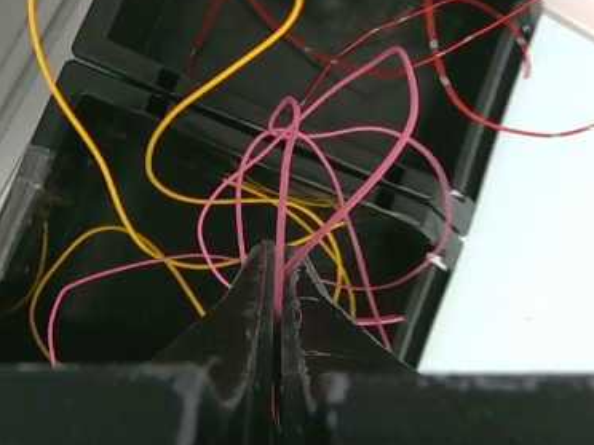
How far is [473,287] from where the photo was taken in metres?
0.322

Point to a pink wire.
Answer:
(412, 101)

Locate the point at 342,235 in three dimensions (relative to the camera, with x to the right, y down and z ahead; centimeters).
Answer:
(2.2, 0.6, 30.5)

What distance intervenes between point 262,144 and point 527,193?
168 millimetres

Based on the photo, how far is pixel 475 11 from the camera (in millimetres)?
292

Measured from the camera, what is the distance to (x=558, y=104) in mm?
332

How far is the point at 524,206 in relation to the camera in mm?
328

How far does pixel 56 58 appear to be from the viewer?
0.326 metres

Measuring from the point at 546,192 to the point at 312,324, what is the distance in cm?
26.8

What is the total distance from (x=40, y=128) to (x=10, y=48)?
144mm

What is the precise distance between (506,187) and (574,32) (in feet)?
0.311

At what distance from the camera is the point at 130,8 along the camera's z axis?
231mm

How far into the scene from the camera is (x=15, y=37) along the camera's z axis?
0.323 meters

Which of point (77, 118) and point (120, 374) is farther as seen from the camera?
point (77, 118)

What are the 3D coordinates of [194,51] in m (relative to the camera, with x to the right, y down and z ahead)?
(-0.049, -0.082, 0.293)

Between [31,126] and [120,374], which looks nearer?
[120,374]

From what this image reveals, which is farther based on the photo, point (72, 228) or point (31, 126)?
point (31, 126)

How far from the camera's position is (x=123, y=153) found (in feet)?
0.949
